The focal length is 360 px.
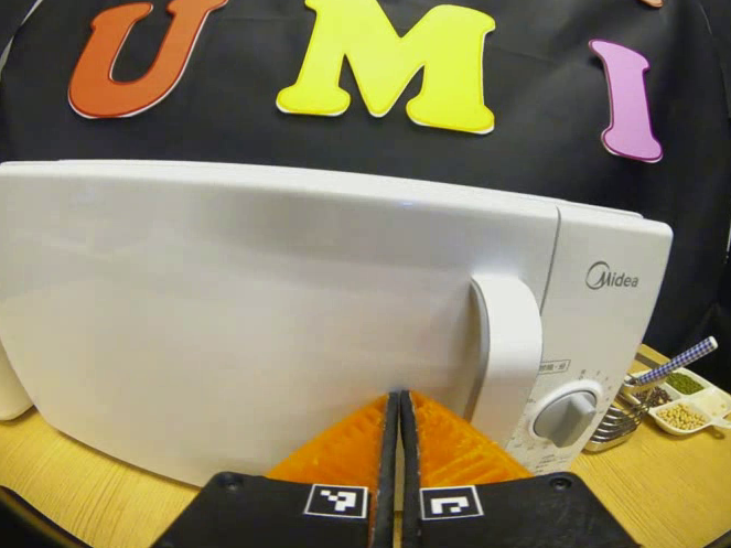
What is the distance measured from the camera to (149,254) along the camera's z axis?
0.114 meters

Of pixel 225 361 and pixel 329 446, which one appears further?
pixel 225 361

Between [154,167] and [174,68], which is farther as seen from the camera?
[174,68]

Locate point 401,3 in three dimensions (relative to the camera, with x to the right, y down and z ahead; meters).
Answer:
(0.044, -0.518, 0.430)

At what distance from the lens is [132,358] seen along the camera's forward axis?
128mm

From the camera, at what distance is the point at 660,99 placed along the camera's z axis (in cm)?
46.5

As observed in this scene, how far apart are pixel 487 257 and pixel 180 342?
0.123 metres

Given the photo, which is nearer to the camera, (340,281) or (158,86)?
(340,281)

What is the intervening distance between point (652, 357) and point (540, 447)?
48.1 centimetres

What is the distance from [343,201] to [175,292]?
0.074 metres

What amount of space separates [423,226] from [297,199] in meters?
0.042

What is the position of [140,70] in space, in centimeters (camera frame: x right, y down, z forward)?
(-39.7, -36.5, 40.4)

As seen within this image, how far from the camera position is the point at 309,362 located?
0.421ft

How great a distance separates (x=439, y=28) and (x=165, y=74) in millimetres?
465

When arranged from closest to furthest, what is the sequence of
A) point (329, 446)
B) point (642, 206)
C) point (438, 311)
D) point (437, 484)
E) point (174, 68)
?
1. point (437, 484)
2. point (329, 446)
3. point (438, 311)
4. point (174, 68)
5. point (642, 206)

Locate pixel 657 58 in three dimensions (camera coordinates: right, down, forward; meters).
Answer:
(0.646, -0.540, 0.435)

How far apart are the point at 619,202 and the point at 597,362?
562 mm

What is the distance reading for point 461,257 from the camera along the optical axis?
116 millimetres

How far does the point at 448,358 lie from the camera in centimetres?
13.0

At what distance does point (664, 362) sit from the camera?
415 mm

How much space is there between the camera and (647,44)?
0.428 meters

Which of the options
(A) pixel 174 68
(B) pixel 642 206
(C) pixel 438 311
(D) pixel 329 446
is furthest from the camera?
(B) pixel 642 206

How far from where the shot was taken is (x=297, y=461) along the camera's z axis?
91 mm
